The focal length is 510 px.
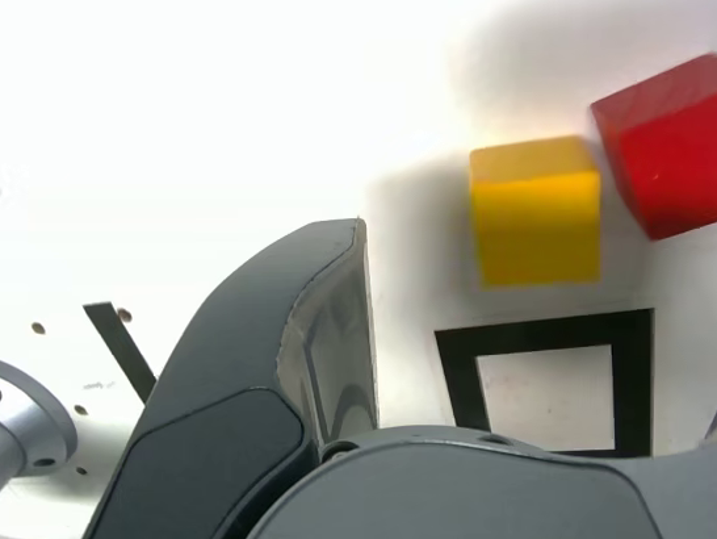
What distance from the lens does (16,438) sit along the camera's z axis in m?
0.327

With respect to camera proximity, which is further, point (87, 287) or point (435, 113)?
point (87, 287)

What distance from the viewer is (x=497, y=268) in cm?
18.3

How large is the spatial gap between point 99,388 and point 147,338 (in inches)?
2.53

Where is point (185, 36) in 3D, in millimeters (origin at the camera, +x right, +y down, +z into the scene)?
(-68, -92, 200)

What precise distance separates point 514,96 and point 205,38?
0.121 meters

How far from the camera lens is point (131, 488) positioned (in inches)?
2.54

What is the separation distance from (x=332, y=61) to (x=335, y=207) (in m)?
0.060

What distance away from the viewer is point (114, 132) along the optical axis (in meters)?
0.228

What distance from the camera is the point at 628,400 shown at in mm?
249

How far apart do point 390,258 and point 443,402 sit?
0.296 feet

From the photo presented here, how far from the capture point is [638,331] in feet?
0.751

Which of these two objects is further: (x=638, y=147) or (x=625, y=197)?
(x=625, y=197)

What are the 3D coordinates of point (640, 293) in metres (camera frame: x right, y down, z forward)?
(0.122, 0.010, 0.220)

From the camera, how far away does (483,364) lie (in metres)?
0.255

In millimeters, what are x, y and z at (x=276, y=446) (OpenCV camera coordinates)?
(-11, 23, 67)

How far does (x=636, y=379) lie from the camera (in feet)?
0.794

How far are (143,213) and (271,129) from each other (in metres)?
0.082

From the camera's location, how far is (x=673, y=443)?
25.8cm

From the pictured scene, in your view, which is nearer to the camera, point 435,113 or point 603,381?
point 435,113

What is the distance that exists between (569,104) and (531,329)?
0.336ft

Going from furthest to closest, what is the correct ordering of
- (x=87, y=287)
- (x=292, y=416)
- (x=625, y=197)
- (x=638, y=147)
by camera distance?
(x=87, y=287) → (x=625, y=197) → (x=638, y=147) → (x=292, y=416)

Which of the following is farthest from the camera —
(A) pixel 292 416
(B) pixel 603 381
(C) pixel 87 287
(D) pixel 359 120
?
(C) pixel 87 287
